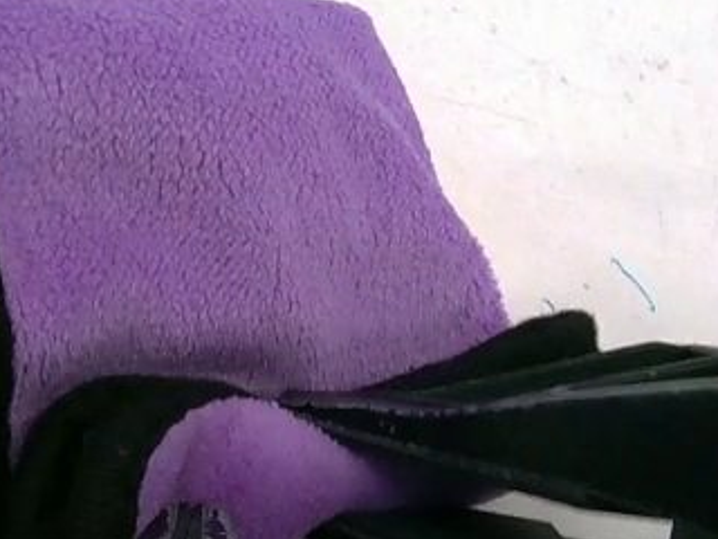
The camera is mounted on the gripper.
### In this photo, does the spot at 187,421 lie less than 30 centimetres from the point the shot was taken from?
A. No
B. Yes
B

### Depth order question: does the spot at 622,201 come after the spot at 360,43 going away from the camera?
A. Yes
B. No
A

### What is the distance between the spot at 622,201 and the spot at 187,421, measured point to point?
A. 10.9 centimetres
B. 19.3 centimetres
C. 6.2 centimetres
B

